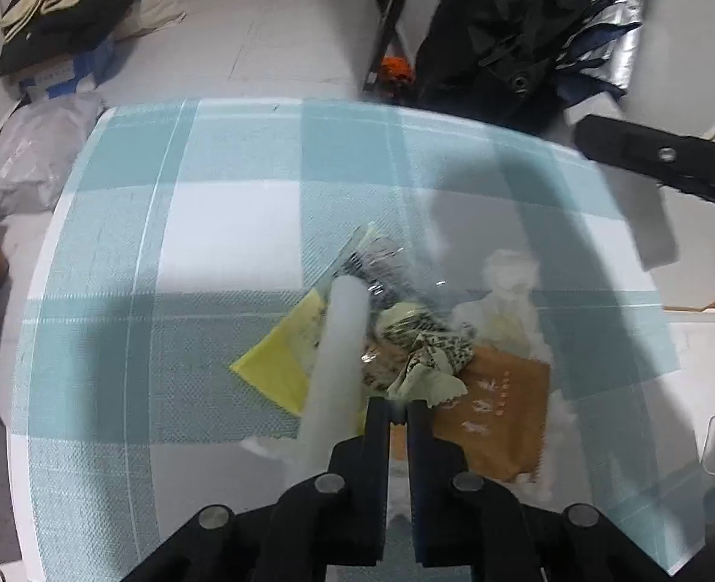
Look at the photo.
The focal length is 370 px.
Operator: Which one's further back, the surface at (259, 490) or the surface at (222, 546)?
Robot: The surface at (259, 490)
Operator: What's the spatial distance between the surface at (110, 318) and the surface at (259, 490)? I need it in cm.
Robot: Approximately 10.6 cm
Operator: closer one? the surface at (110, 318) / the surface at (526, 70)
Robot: The surface at (110, 318)
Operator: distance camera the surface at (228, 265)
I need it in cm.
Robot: Approximately 17.5 cm
